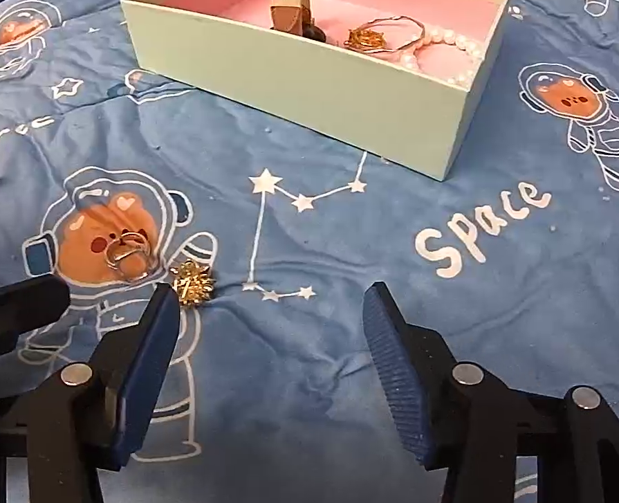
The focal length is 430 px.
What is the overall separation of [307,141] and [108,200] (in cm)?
9.6

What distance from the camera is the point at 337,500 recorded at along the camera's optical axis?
0.111 m

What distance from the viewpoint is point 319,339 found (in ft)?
0.462

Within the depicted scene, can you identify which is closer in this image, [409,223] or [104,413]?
[104,413]

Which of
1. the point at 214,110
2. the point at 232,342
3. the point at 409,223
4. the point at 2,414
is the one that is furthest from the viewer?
the point at 214,110

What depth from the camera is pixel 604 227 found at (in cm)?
16.3

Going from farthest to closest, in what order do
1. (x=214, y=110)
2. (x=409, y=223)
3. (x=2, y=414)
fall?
(x=214, y=110)
(x=409, y=223)
(x=2, y=414)

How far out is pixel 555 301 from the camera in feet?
0.479

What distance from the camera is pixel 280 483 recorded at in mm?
113

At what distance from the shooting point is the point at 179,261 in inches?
6.12

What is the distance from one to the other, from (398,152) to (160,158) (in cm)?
11.0

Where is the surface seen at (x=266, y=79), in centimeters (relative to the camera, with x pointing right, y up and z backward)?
(-2.0, 8.2, -19.0)

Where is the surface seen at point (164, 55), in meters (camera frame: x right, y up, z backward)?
(-0.084, 0.112, -0.216)

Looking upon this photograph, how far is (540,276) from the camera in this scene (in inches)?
5.99

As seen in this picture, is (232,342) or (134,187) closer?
(232,342)

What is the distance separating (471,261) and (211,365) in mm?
102

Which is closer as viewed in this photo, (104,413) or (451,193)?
(104,413)

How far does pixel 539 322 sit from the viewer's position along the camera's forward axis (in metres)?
0.142

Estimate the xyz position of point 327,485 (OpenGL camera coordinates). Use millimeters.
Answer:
(7, -70, -114)

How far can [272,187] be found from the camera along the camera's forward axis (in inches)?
7.05

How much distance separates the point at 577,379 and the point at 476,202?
0.285 ft

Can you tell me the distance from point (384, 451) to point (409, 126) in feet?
0.407

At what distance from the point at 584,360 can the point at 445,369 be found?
0.090 m
